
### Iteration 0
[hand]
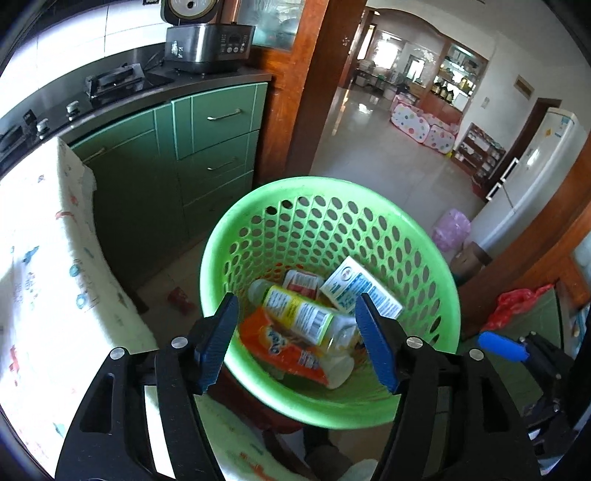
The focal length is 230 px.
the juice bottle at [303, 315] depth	22.9 cm
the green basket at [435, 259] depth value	24.5 cm
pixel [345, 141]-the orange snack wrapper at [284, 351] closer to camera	the orange snack wrapper at [284, 351]
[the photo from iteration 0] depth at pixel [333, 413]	12.3 cm

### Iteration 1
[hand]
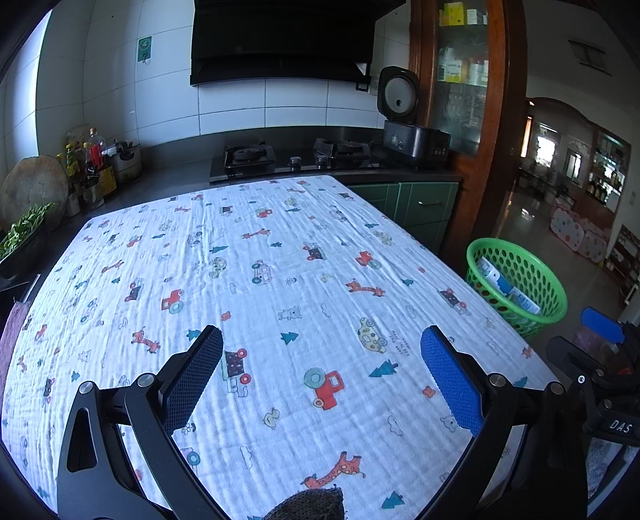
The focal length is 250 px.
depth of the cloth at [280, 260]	36.7 cm
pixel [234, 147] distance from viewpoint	96.8 cm
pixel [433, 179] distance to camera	98.1 cm
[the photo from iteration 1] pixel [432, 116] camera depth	115.8 cm
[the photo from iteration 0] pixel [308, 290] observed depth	32.1 cm
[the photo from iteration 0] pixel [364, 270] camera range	30.0 cm
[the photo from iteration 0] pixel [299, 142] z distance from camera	95.8 cm
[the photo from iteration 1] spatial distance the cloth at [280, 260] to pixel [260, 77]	103.3 cm
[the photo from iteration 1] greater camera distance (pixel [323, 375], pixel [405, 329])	pixel [405, 329]
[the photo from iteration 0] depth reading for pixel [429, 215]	171.9 cm
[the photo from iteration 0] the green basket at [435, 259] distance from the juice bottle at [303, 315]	17.4 cm
